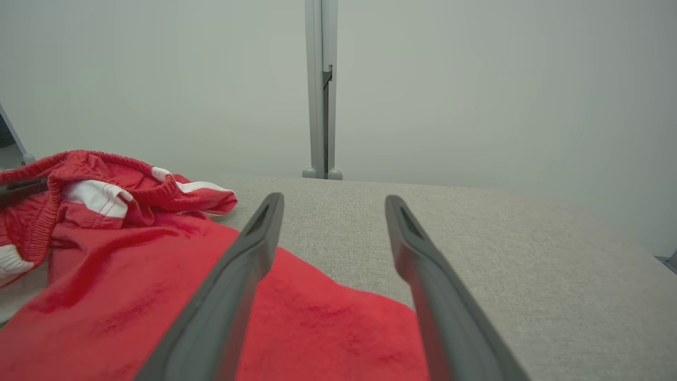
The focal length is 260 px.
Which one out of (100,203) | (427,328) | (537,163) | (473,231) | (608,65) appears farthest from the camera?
(537,163)

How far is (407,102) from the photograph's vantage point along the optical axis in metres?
0.609

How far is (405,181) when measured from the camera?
2.308 feet

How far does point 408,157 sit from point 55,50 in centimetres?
96.1

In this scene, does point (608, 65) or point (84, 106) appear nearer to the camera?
point (608, 65)

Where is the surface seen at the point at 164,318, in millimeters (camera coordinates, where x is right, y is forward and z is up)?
(-110, 161, -83)

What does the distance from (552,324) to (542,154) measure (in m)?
0.577

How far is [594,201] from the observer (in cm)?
65.8

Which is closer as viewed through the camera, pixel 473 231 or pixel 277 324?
pixel 277 324

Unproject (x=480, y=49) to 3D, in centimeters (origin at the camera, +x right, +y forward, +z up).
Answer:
(30.3, 53.6, 29.2)

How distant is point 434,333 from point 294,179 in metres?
0.368

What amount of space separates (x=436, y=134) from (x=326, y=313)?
0.571 m

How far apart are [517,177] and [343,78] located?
1.666 feet

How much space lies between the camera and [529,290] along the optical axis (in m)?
0.221

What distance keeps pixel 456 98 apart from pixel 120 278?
2.138 feet

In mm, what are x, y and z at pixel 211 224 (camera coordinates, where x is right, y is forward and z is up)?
(-110, 224, -32)

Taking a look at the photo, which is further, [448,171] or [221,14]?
[448,171]

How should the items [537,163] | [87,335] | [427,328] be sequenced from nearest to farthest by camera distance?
[427,328]
[87,335]
[537,163]

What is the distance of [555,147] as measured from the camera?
610 mm

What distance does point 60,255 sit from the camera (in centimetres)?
19.3

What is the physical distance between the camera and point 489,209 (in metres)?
0.339

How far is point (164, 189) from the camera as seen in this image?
22.5 cm

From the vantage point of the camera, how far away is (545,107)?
57.1cm
